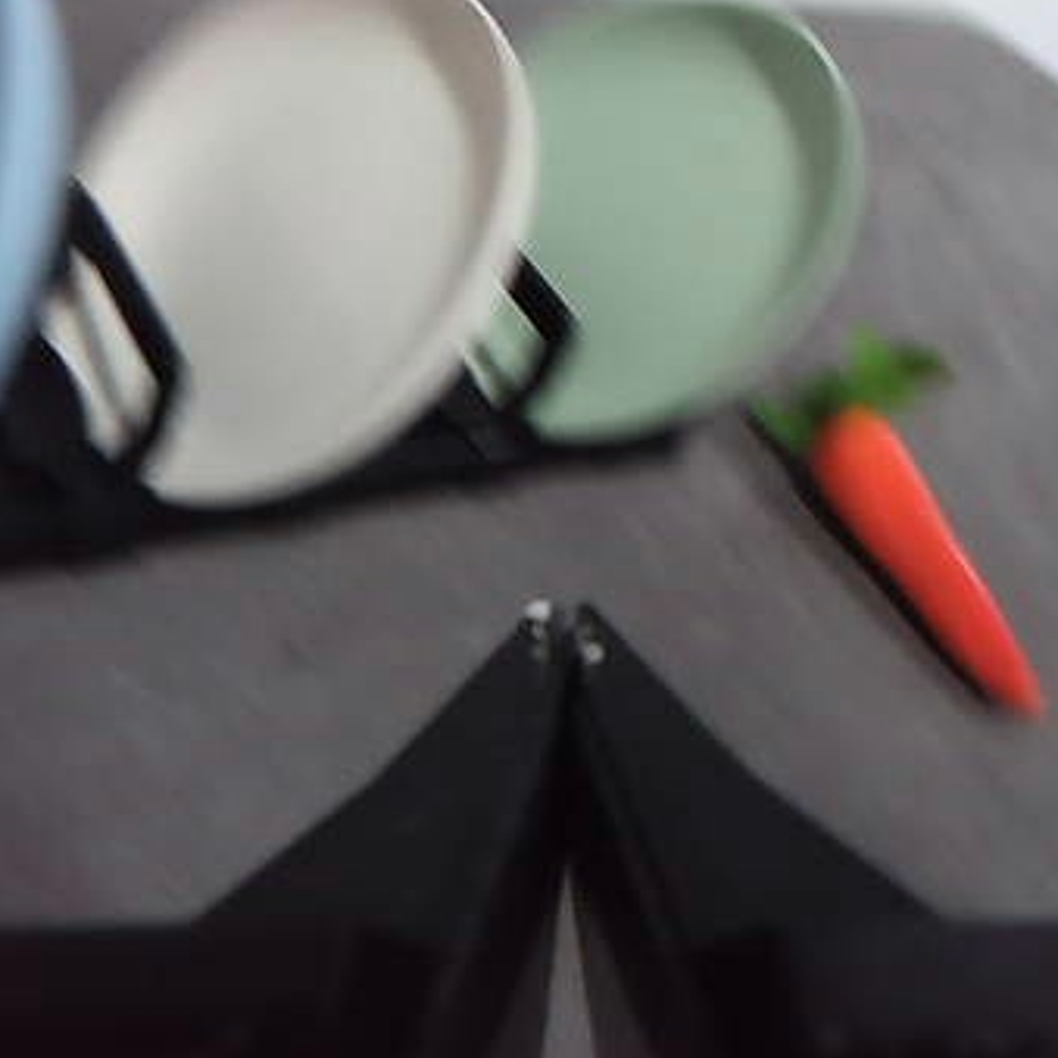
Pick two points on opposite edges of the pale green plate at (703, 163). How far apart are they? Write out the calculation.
Physical size ≈ 17.3 cm
Opposite edges: (690, 1), (700, 410)
Size in the image = √((700 - 690)² + (410 - 1)²) = 409 px
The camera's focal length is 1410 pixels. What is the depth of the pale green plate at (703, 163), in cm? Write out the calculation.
Depth = focal length × physical size / size in the image = 1410 × 17.3 / 409 = 59.6 cm
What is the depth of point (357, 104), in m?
0.501
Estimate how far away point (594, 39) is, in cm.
60.6
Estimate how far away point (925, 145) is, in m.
0.940
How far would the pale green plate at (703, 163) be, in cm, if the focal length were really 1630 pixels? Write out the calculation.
Depth = focal length × physical size / size in the image = 1630 × 17.3 / 409 = 68.9 cm
